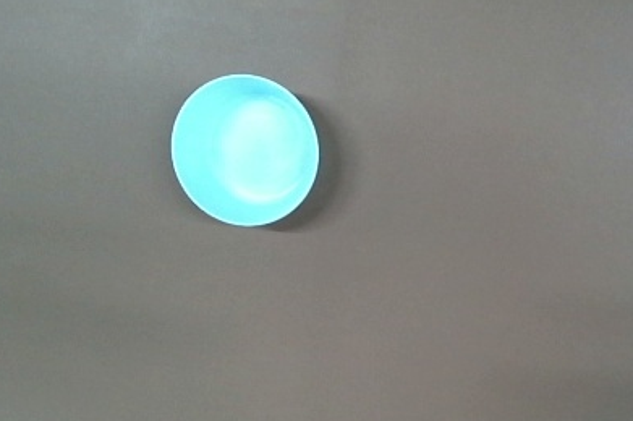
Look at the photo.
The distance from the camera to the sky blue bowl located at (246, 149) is 535 millimeters.
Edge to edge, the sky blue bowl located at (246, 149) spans 117 millimeters.
